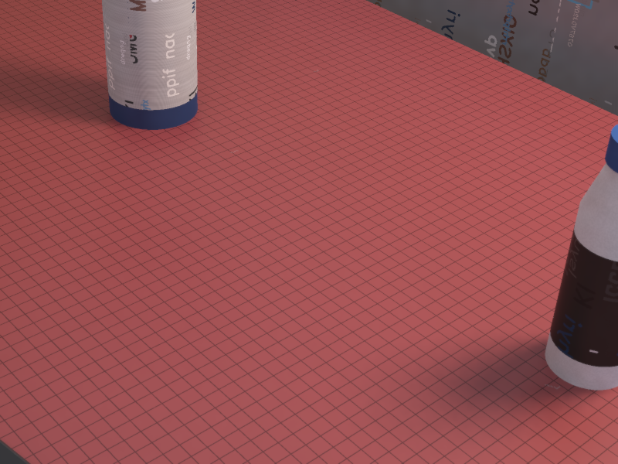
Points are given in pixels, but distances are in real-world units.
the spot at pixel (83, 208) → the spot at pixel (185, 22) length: 142 millimeters.
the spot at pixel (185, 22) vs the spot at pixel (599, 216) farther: The spot at pixel (185, 22).
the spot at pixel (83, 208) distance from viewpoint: 612 millimeters.
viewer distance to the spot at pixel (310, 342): 523 millimeters.
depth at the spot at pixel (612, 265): 462 millimeters.
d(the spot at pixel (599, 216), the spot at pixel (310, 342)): 157 millimeters.
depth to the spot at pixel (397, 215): 622 millimeters.
